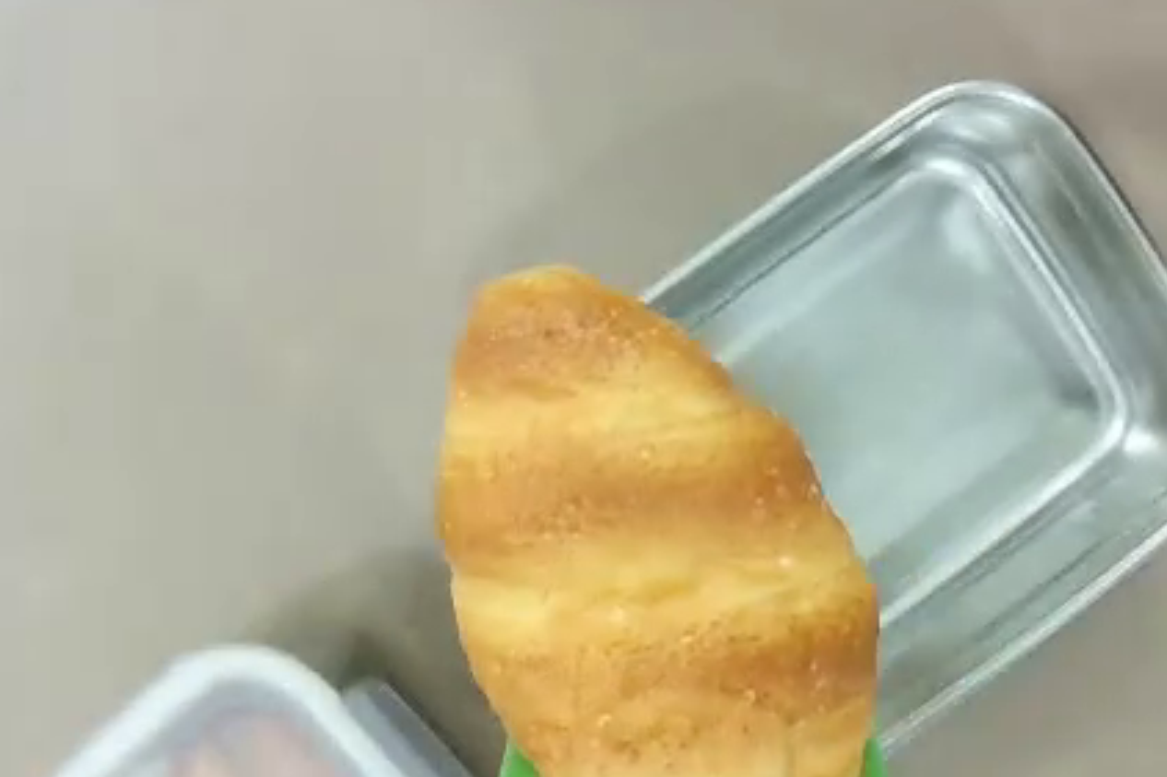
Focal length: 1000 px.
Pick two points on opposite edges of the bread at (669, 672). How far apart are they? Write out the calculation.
Physical span: about 4.6 cm
Opposite edges: (506, 725), (875, 607)
Span in pixels = sqrt((875 - 506)^2 + (725 - 607)^2) = 387 px
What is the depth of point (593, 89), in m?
0.275
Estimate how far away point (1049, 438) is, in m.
0.285
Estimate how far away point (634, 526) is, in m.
0.109
